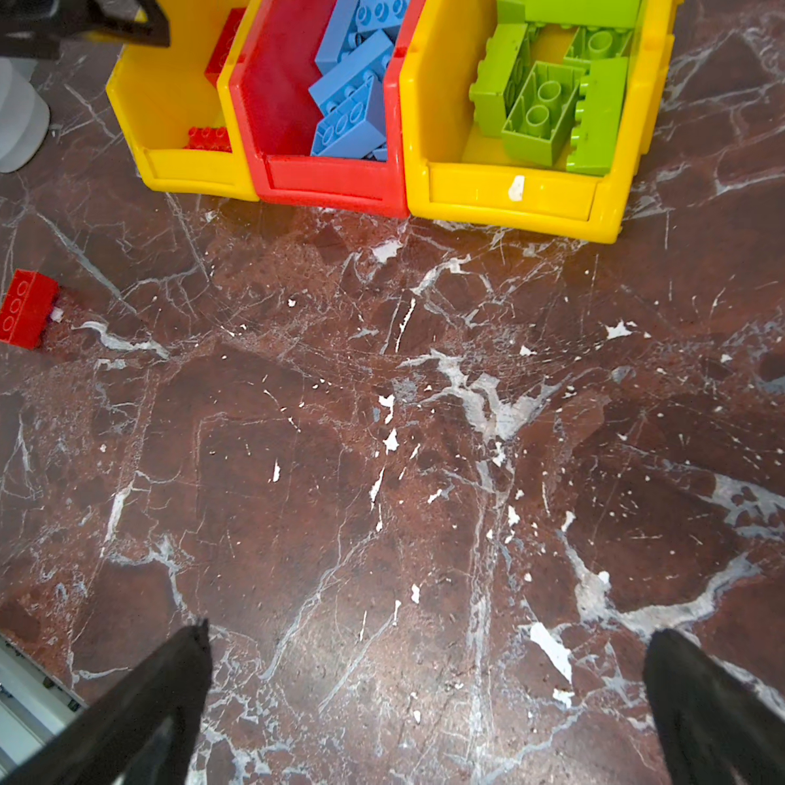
### In the gripper's frame of reference, is the green lego located at column 601, row 91 up or down from the jaws' axis, and how much? Roughly is fine.
up 12 cm

### Give the fingertip-relative position of the studs-up brick located at column 366, row 63, gripper frame. Roughly is fine.
left 3 cm, up 14 cm, forward 30 cm

### For the green lego located at column 601, row 91, what's the left/right correction for the gripper? Roughly is fine.
right 10 cm

### Give the along-axis distance from the fingertip plane to the green lego located at column 601, row 91. Roughly is fine.
22 cm

